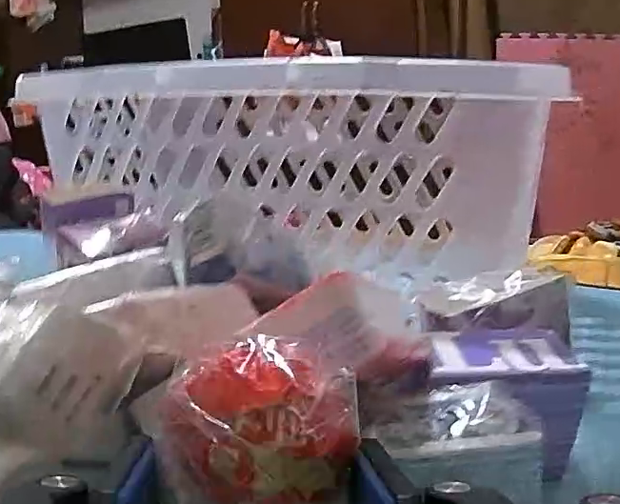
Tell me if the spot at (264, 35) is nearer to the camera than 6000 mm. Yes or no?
yes

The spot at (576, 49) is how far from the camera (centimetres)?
262.0

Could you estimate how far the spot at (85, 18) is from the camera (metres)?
3.453

